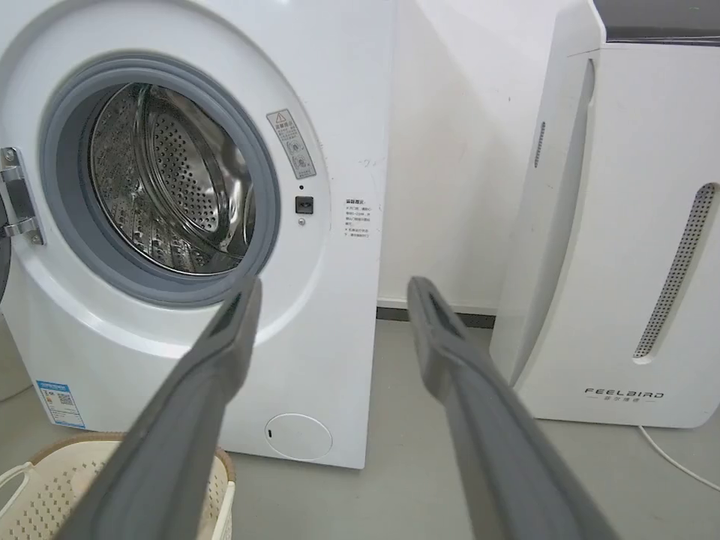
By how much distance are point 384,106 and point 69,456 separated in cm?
63.8

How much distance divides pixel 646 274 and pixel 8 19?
0.935 m

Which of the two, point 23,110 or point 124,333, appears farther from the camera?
point 124,333

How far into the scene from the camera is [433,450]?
71.3cm

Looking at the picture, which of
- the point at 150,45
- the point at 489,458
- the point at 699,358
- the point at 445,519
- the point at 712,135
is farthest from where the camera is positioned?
the point at 699,358

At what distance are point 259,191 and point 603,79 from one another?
0.476 m

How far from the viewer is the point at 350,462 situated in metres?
0.626

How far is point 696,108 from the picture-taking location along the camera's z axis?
1.644 feet

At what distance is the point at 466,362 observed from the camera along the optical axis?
82 mm

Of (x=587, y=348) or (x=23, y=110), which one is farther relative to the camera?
(x=587, y=348)

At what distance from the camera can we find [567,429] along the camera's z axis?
773 mm

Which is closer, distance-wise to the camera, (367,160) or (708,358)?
(367,160)

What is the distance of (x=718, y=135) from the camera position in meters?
0.511

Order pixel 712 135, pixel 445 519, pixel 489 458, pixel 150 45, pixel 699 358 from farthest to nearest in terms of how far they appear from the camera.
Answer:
pixel 699 358, pixel 445 519, pixel 712 135, pixel 150 45, pixel 489 458

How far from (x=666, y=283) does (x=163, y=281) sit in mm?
800

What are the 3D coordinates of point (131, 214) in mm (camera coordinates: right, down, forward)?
(-437, -108, 666)

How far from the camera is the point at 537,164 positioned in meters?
0.696

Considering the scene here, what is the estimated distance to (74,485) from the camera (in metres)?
0.486

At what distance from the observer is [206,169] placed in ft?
2.667

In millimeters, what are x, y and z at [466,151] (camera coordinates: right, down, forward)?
(251, -284, 895)

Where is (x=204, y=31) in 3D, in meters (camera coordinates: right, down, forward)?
(-0.168, -0.259, 0.378)

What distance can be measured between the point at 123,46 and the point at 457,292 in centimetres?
90.4

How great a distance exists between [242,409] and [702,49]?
0.811 metres
